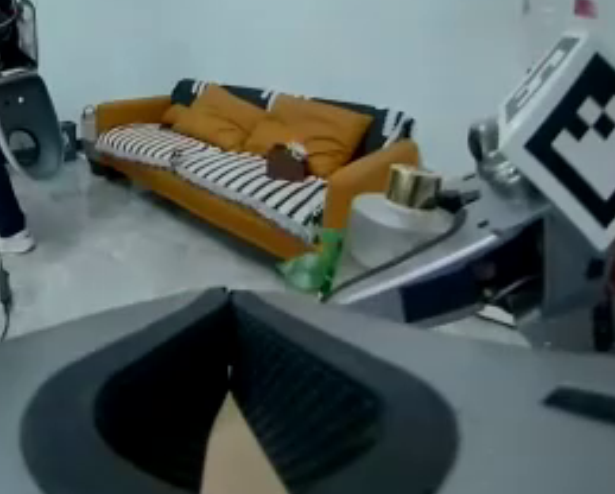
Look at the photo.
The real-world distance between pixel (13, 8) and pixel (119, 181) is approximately 1.44 m.
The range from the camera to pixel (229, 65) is 2.03 m.
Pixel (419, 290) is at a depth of 0.19 m.
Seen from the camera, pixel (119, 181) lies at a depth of 2.20 m.
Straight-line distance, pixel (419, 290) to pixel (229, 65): 2.24 m.
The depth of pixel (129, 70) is 2.63 m.
